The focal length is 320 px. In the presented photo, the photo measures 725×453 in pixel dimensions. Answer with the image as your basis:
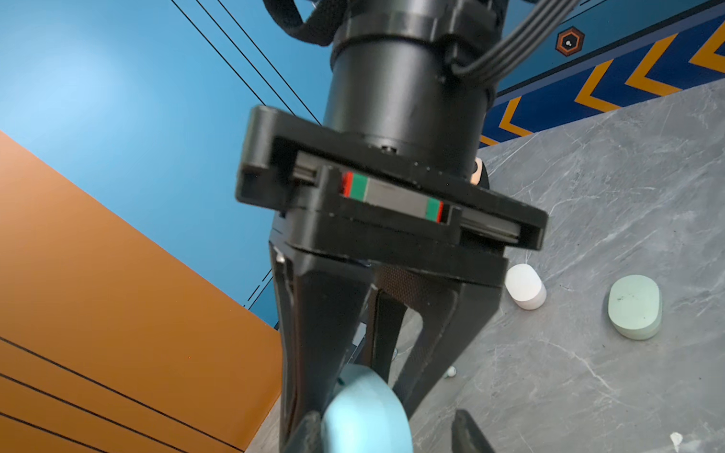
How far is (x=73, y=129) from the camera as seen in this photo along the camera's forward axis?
0.53m

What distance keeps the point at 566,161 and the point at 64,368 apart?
83.3cm

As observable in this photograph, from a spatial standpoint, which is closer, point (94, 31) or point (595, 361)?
point (595, 361)

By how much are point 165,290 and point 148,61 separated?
1.196 feet

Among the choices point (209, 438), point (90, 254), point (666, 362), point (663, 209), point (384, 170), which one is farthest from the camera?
point (209, 438)

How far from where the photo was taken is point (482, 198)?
3.84 inches

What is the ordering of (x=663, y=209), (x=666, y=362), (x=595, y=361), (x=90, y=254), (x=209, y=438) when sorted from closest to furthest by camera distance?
(x=666, y=362), (x=595, y=361), (x=663, y=209), (x=90, y=254), (x=209, y=438)

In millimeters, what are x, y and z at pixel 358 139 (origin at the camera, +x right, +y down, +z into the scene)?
(-1, -24, 96)

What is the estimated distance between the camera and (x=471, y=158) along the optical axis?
10.4 centimetres

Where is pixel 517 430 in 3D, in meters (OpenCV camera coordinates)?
(0.160, 0.197, 0.309)

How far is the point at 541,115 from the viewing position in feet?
2.19

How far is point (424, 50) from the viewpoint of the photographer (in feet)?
0.31

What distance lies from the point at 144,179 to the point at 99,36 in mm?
213

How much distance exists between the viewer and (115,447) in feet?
1.71

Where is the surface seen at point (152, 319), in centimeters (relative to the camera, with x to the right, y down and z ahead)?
(-34.8, 14.7, 56.0)

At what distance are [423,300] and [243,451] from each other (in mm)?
685

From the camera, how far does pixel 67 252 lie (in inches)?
20.08

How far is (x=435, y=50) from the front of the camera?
3.70 inches

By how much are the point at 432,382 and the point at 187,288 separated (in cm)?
58.8

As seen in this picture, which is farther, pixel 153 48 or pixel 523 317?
pixel 153 48

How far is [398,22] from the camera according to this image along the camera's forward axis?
0.304 feet

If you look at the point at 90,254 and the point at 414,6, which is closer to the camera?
the point at 414,6

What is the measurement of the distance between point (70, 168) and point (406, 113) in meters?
0.62
